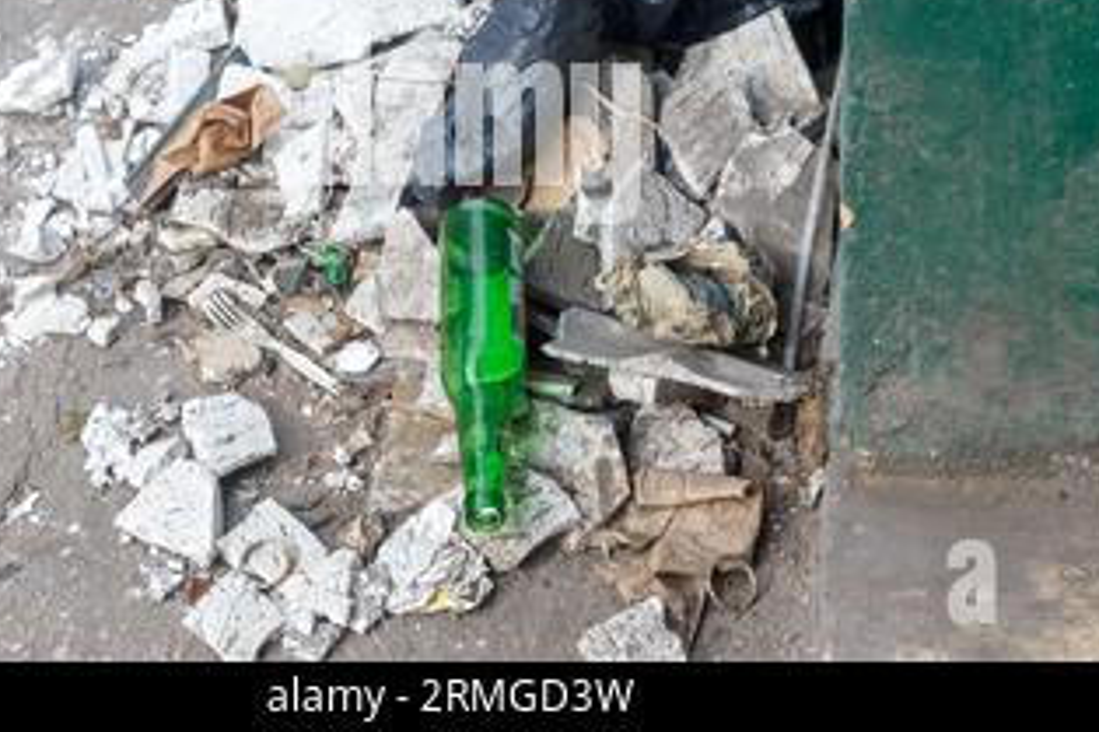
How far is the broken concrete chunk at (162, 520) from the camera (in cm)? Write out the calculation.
Endpoints: (119, 511), (216, 554)
Physical size ≈ 16.7 cm
Apparent size = √((216 − 119)² + (554 − 511)²) = 106 px
Focal length ≈ 1940 px
Distance = focal length × physical size ÷ apparent size = 1940 × 16.7 ÷ 106 = 305.6 cm
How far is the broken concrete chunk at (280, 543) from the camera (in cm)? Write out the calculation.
Endpoints: (251, 506), (313, 567)
Physical size ≈ 13.3 cm
Apparent size = √((313 − 251)² + (567 − 506)²) = 87 px
Distance = focal length × physical size ÷ apparent size = 1940 × 13.3 ÷ 87 = 296.6 cm
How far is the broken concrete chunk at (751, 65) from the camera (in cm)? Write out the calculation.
Endpoints: (675, 82), (792, 29)
Physical size ≈ 22.0 cm
Apparent size = √((792 − 675)² + (82 − 29)²) = 128 px
Distance = focal length × physical size ÷ apparent size = 1940 × 22.0 ÷ 128 = 333.4 cm
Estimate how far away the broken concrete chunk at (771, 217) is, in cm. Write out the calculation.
Endpoints: (804, 134), (772, 275)
Physical size ≈ 23.7 cm
Apparent size = √((804 − 772)² + (275 − 134)²) = 145 px
Distance = focal length × physical size ÷ apparent size = 1940 × 23.7 ÷ 145 = 317.1 cm
